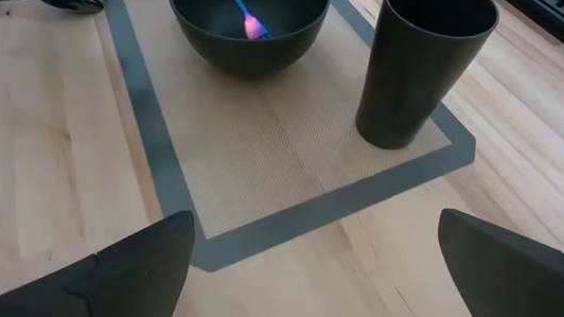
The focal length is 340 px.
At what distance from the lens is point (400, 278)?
255 mm

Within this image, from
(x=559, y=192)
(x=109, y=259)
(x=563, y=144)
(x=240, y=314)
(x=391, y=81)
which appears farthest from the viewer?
(x=563, y=144)

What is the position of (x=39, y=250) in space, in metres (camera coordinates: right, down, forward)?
(-0.181, 0.069, 0.257)

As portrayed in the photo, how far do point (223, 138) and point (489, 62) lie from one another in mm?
324

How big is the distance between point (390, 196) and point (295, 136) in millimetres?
102

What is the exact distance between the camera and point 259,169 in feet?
0.999

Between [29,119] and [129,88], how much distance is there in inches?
3.71

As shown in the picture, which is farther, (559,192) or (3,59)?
(3,59)

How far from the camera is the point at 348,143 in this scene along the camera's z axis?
1.065 ft

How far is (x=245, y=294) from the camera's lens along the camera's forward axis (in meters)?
0.245

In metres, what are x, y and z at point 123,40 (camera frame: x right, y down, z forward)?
(-0.179, -0.133, 0.394)

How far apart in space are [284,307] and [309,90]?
215 mm

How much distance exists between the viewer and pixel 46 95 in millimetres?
343

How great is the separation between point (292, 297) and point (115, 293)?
197 mm

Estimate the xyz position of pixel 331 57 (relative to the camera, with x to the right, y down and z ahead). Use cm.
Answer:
(5.6, -11.4, 39.2)

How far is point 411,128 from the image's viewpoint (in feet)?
0.976

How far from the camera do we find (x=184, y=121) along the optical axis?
0.331 meters

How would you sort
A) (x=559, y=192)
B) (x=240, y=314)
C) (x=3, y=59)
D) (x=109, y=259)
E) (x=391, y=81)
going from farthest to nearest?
(x=3, y=59), (x=559, y=192), (x=391, y=81), (x=240, y=314), (x=109, y=259)

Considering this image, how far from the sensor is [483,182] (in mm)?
306

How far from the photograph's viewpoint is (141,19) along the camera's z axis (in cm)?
41.7

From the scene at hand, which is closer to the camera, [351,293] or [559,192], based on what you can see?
[351,293]

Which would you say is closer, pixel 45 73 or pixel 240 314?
pixel 240 314

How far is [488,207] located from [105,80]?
15.21 inches
